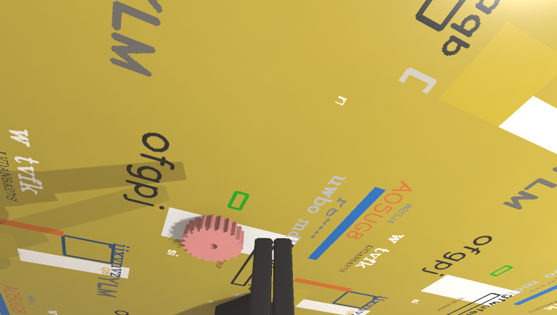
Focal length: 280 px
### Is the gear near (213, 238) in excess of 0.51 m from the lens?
Nope

